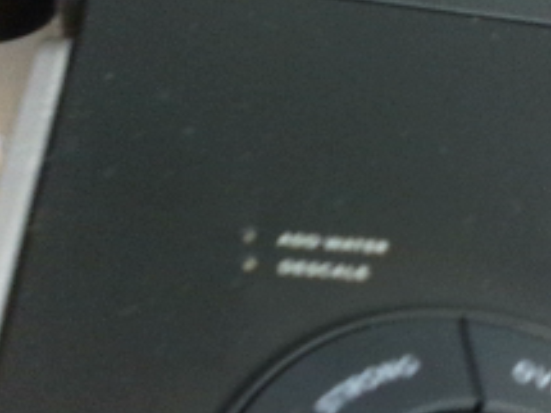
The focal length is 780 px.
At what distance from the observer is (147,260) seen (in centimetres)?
9.9

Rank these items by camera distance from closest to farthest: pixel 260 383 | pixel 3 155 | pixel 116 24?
pixel 260 383 → pixel 3 155 → pixel 116 24

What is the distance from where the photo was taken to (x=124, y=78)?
0.401 ft

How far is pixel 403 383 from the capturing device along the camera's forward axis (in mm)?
90

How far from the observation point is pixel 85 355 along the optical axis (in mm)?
89

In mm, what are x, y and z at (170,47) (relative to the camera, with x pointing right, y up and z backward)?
(-17, 26, -129)

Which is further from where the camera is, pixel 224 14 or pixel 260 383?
pixel 224 14

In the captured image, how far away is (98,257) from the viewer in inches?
3.87

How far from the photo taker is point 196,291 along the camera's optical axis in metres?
0.10

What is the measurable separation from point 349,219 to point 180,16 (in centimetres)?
5.1

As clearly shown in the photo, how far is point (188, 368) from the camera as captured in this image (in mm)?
89

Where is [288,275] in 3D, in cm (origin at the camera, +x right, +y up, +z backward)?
(0.2, -0.9, -10.0)

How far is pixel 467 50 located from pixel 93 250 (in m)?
0.08

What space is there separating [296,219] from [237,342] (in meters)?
0.02

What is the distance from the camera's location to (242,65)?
5.08 inches

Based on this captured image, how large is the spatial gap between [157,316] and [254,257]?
0.01 metres

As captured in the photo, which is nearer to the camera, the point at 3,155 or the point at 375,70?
the point at 3,155

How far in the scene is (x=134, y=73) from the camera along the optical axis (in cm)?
12.3

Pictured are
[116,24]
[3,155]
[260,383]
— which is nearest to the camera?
[260,383]

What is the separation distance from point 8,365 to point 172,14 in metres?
0.07

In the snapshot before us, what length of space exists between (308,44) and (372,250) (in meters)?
0.05

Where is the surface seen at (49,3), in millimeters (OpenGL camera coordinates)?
(-47, 42, -168)
